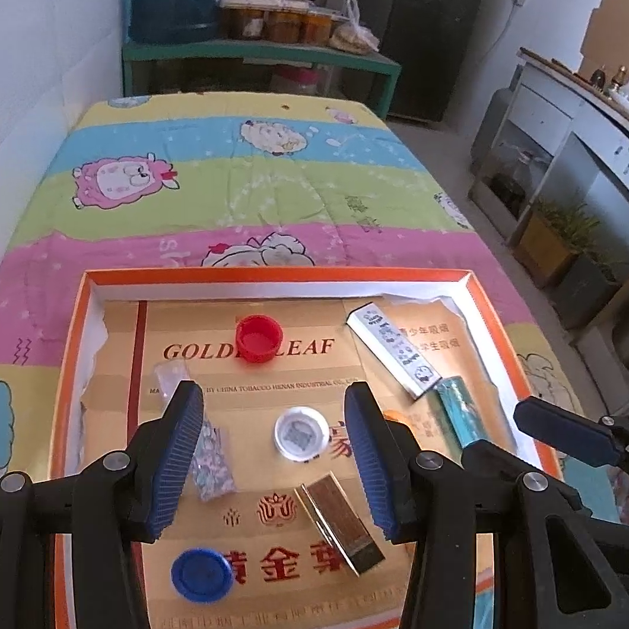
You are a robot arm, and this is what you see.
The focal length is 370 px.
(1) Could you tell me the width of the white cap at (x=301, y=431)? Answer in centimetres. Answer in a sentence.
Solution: In reality, the white cap at (x=301, y=431) is 3 cm wide.
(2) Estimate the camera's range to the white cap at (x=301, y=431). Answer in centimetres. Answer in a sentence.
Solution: Measured from the camera, the white cap at (x=301, y=431) is 19 cm away.
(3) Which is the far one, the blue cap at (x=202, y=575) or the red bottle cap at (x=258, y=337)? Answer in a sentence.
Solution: Between the blue cap at (x=202, y=575) and the red bottle cap at (x=258, y=337), the more distant from the lens is the red bottle cap.
